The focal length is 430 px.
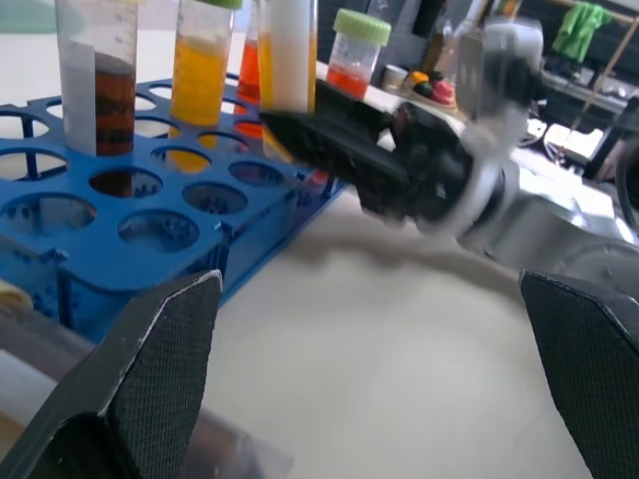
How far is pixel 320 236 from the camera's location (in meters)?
0.277

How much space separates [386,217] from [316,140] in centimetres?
6.8

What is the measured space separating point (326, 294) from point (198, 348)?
14.6 cm

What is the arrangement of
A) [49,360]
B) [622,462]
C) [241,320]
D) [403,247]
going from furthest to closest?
[403,247] → [241,320] → [49,360] → [622,462]

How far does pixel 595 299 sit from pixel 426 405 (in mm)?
129

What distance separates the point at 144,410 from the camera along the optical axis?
0.064m

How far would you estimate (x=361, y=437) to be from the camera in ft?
0.534

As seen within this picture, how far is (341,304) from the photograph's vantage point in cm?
22.8

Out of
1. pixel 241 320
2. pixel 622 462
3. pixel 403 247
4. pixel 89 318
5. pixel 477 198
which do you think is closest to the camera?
pixel 622 462

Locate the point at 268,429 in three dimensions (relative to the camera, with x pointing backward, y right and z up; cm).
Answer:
(-15.4, -1.8, -6.9)

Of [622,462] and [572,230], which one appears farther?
[572,230]

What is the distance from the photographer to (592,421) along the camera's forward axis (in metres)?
0.072

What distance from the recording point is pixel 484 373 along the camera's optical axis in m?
0.212

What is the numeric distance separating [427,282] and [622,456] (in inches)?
7.96

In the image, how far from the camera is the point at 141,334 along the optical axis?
67mm

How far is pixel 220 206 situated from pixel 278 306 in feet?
0.186

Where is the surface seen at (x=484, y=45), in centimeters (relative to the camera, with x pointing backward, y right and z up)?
(-20.9, 8.1, 9.5)

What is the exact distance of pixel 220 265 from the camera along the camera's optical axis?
0.189m

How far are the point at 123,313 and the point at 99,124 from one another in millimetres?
156

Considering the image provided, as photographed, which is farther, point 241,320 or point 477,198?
point 477,198

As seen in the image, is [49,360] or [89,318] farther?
[89,318]

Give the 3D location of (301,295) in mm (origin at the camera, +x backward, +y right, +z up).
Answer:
(-225, -9, -29)

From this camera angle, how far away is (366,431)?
166 millimetres
